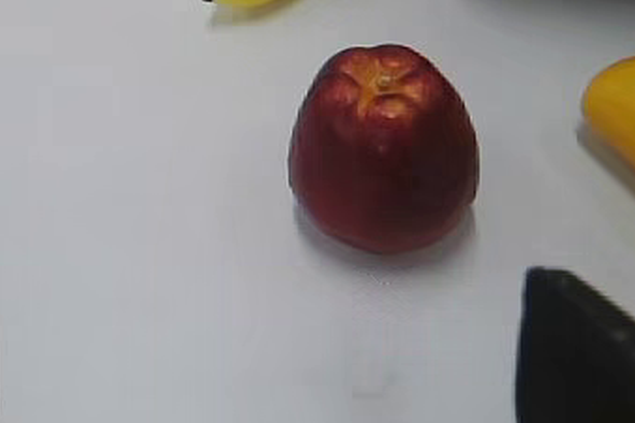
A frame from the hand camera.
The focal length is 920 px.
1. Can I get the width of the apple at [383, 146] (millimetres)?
About 69 mm.
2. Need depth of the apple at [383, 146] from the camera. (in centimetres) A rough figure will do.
About 31 cm.
